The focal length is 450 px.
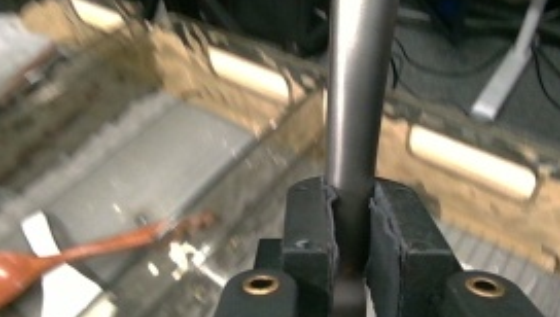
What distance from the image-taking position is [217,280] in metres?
0.23

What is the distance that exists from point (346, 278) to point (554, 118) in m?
1.44

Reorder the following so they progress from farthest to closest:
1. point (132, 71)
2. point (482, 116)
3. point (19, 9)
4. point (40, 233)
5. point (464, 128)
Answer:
point (482, 116) → point (19, 9) → point (132, 71) → point (40, 233) → point (464, 128)

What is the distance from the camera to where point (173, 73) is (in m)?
0.40

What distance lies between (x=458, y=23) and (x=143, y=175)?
1.39 meters

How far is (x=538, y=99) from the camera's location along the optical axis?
134.0 centimetres

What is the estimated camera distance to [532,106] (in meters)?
1.32

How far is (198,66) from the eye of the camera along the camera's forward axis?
15.10 inches

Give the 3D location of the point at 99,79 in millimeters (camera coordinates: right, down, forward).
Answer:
(-147, -64, 378)

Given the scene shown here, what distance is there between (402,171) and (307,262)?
261mm

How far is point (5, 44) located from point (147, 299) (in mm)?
346

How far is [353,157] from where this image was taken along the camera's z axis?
0.09 meters

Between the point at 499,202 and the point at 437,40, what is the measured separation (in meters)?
1.44

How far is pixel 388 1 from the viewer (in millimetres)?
77

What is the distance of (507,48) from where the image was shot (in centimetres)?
151.5

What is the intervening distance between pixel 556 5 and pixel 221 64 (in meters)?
1.57

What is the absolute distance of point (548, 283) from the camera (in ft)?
0.87

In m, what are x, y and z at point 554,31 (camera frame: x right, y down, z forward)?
(0.958, -0.440, 1.525)

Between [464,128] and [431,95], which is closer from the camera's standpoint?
[464,128]

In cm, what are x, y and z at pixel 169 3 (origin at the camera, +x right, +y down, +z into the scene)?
(-35.7, -50.7, 150.9)

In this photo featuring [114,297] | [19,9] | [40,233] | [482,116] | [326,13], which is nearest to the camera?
[114,297]

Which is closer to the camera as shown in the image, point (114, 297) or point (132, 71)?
point (114, 297)

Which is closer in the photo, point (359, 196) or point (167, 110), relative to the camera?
point (359, 196)
